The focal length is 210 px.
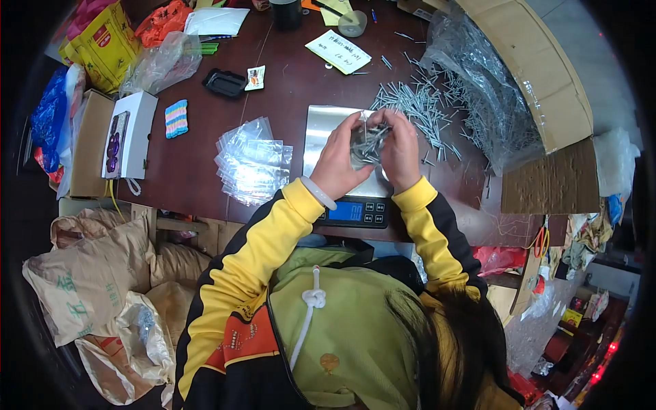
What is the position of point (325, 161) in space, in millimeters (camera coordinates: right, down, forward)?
(-3, -58, 285)

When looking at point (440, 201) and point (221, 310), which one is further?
point (440, 201)

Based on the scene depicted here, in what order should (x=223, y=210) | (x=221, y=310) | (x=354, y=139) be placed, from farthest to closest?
(x=223, y=210) > (x=354, y=139) > (x=221, y=310)

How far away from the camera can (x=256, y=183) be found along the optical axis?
1.267 ft

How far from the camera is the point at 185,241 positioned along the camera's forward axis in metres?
0.825

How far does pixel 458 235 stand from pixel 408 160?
0.155 metres

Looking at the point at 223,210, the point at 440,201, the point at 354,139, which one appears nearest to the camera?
the point at 440,201

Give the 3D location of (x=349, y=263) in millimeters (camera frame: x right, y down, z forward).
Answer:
(40, 113, 391)

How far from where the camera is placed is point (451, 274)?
28.1cm

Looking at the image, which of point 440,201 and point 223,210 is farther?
point 223,210

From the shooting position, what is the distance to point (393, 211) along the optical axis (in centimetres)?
39.6

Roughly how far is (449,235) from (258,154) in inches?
14.55

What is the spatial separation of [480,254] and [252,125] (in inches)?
35.77

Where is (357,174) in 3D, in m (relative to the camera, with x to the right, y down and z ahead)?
(0.041, -0.041, 0.298)

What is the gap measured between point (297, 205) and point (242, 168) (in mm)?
179

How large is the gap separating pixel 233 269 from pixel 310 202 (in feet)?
0.484

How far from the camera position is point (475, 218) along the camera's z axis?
16.35 inches

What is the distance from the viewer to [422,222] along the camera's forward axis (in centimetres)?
28.8

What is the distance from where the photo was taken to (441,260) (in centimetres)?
28.5

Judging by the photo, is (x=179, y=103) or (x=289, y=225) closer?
(x=289, y=225)

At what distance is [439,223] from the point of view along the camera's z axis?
283mm

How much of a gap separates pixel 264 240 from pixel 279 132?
0.728 ft

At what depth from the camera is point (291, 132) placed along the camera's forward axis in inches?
15.37
